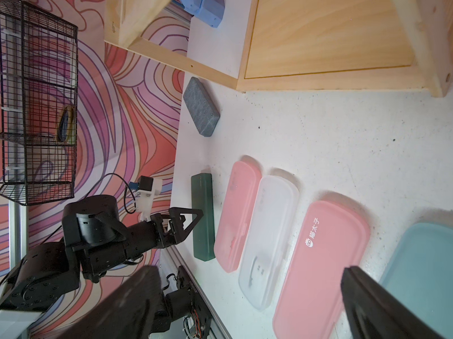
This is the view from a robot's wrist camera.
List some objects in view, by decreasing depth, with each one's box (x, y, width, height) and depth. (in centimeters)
gray eraser block: [183, 77, 37, 60]; 47.0 cm
pink plastic case: [214, 161, 48, 112]; 37.2 cm
clear plastic case: [239, 175, 60, 135]; 31.1 cm
pink plastic case: [273, 201, 97, 138]; 23.1 cm

